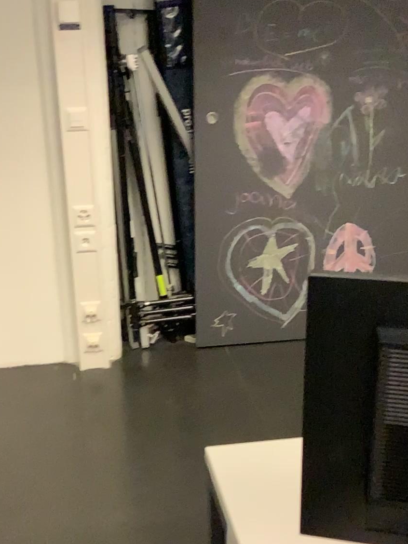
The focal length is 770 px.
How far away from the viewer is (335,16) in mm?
3210

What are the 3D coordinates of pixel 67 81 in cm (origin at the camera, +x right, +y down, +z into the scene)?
(-53, -74, 303)

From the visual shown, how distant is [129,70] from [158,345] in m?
1.25

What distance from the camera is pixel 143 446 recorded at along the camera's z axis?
110 inches

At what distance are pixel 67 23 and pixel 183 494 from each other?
1.79m

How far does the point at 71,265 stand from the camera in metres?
3.25

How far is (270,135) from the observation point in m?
3.32

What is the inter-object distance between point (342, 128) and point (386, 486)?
263 cm

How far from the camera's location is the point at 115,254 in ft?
11.5

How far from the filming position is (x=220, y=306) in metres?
3.57

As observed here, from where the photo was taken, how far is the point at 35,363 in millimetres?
3431

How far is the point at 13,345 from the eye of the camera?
340 centimetres

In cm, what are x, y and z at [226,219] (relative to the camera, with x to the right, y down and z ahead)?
(10, -23, 342)

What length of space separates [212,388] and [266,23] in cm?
151

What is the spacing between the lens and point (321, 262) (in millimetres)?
3490

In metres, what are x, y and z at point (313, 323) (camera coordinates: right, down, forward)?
(0.13, 0.06, 0.89)
